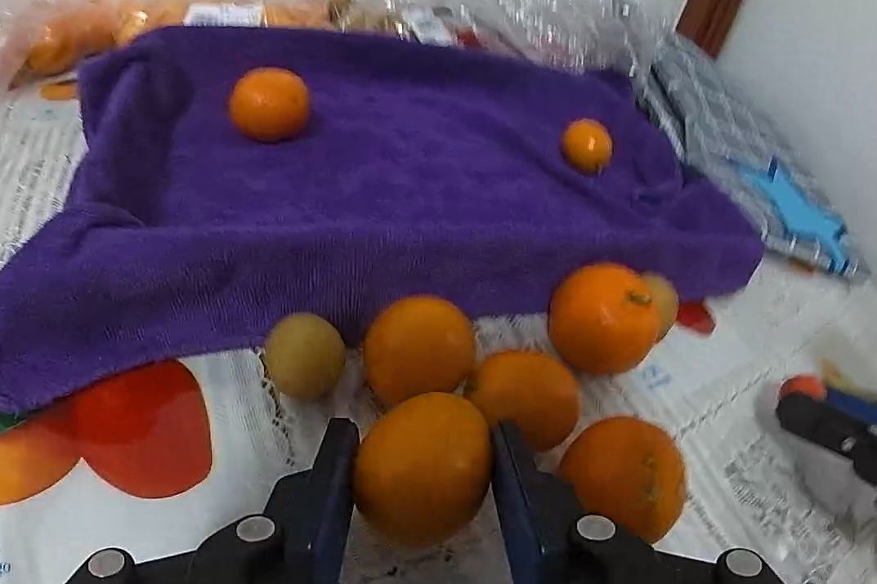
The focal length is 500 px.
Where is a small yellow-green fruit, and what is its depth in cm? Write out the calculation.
Location: (306, 356)
Endpoints: (266, 338), (342, 376)
Size in pixels = √((342 − 266)² + (376 − 338)²) = 85 px
Actual size ≈ 2.4 cm
Depth = focal length × actual size / size in pixels = 500 × 2.4 / 85 = 14.1 cm
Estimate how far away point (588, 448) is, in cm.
13.2
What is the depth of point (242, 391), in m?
0.144
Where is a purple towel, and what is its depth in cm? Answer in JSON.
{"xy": [367, 180], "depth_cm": 22.8}
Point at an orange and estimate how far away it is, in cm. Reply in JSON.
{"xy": [422, 470], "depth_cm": 10.0}
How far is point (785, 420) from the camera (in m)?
0.171
